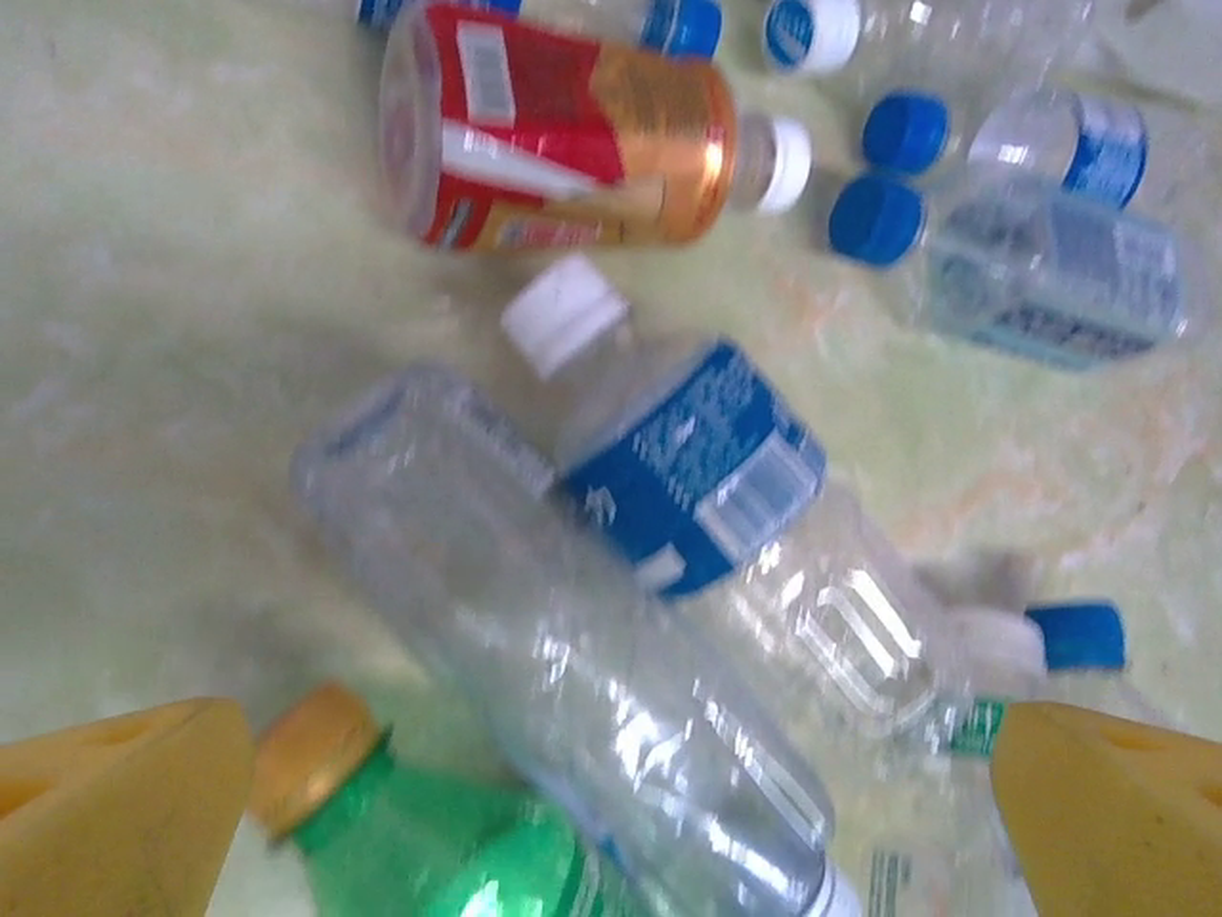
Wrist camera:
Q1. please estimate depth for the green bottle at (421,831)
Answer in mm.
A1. about 152 mm

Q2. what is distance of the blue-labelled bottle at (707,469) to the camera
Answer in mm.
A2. about 182 mm

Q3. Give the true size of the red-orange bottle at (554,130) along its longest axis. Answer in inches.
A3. about 5.3 in

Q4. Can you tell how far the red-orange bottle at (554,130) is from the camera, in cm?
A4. about 19.1 cm

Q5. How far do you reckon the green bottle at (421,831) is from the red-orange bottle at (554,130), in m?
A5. about 0.166 m

